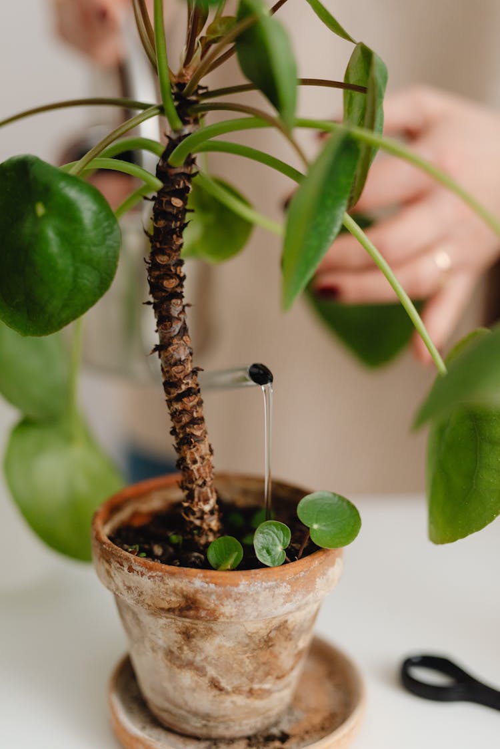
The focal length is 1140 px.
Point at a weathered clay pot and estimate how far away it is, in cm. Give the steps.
Pixel: (212, 619)
Opposite edges: (133, 487), (273, 720)
Size in pixels = √((273 - 133)² + (720 - 487)²) = 272 px
True size ≈ 12.2 cm
Depth = focal length · true size / size in pixels = 1140 · 12.2 / 272 = 51.1 cm
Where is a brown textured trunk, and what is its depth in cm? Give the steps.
Pixel: (181, 347)
Opposite edges: (169, 141), (202, 545)
Size in pixels = √((202 - 169)² + (545 - 141)²) = 405 px
True size ≈ 17.9 cm
Depth = focal length · true size / size in pixels = 1140 · 17.9 / 405 = 50.4 cm
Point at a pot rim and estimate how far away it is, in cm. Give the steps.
Pixel: (193, 571)
Opposite edges: (95, 515), (339, 556)
Size in pixels = √((339 - 95)² + (556 - 515)²) = 247 px
True size ≈ 10.9 cm
Depth = focal length · true size / size in pixels = 1140 · 10.9 / 247 = 50.3 cm
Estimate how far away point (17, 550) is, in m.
0.74
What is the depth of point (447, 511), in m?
0.48
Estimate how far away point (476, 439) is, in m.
0.48
